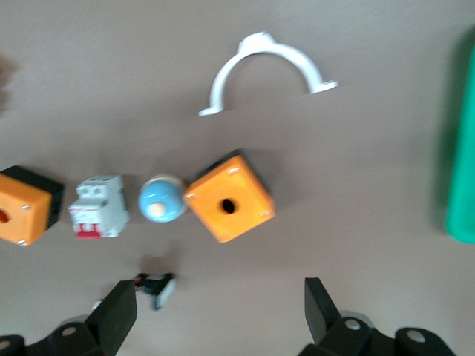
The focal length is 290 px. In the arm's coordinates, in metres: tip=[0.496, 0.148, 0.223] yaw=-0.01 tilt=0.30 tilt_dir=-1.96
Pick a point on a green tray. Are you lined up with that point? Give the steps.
Green tray: at (461, 209)
Where the gripper would land: (244, 174)
Gap right in the picture: about 0.270 m
Gap up in the picture: about -0.057 m
Picture right, in the arm's axes = (cos(yaw), sin(yaw)) = (cos(-0.01), sin(-0.01)) = (1.000, -0.010)
Picture up, in the arm's axes = (-sin(yaw), cos(yaw)) = (0.010, 1.000)
Move = gap right * picture right + gap up * picture up = 0.270 * (1.000, -0.010) + (-0.057) * (0.010, 1.000) = (0.269, -0.060) m
New position = tip + move = (0.496, 0.148) + (0.269, -0.060) = (0.765, 0.088) m
Length of the move = sqrt(0.269^2 + (-0.060)^2) = 0.276 m
Lined up (within 0.02 m)? 0.276 >= 0.02, so no
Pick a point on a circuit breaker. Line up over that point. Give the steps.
Circuit breaker: at (99, 213)
Where the gripper would land: (244, 174)
Gap right in the picture: about -0.178 m
Gap up in the picture: about -0.054 m
Picture right, in the arm's axes = (cos(yaw), sin(yaw)) = (cos(-0.01), sin(-0.01)) = (1.000, -0.010)
Picture up, in the arm's axes = (-sin(yaw), cos(yaw)) = (0.010, 1.000)
Move = gap right * picture right + gap up * picture up = -0.178 * (1.000, -0.010) + (-0.054) * (0.010, 1.000) = (-0.179, -0.052) m
New position = tip + move = (0.496, 0.148) + (-0.179, -0.052) = (0.317, 0.096) m
Length of the move = sqrt((-0.179)^2 + (-0.052)^2) = 0.186 m
Lined up already (within 0.02 m)? 0.186 >= 0.02, so no
